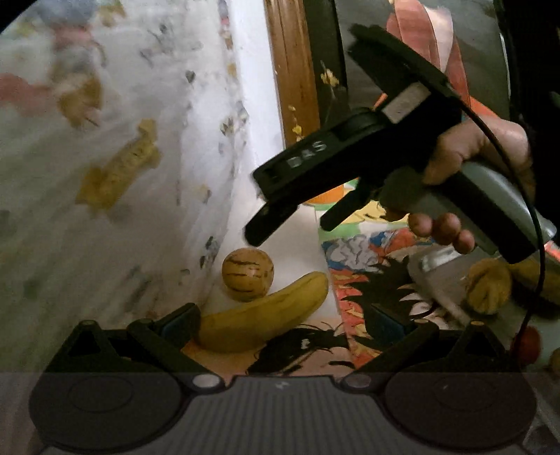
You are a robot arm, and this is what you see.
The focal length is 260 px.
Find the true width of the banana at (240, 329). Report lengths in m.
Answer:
0.033 metres.
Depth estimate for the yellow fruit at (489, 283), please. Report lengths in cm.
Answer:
16.7 centimetres.
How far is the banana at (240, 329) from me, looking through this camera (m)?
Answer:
0.186 metres.
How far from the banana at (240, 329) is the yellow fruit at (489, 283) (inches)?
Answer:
8.3 inches.
